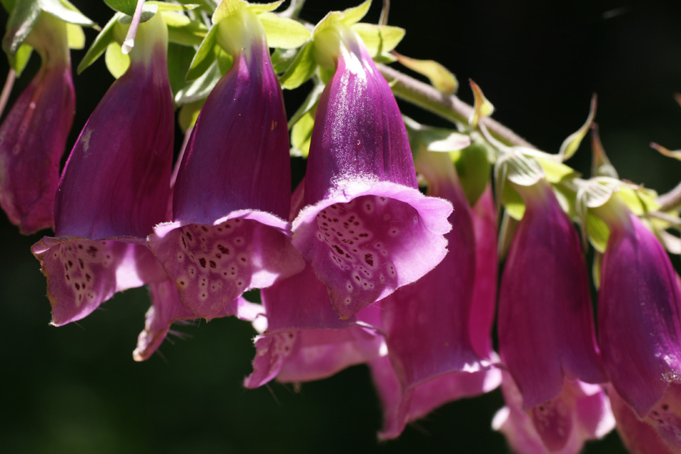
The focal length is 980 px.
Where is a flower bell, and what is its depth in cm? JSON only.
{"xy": [233, 184], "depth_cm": 13.5}
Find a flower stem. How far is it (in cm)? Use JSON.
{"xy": [444, 105], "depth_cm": 18.1}
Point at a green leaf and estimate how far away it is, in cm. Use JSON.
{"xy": [577, 135], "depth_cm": 17.9}
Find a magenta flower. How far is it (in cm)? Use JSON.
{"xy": [114, 189], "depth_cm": 13.9}
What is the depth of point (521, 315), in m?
0.169
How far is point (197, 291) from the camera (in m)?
0.137
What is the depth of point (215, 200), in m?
0.133
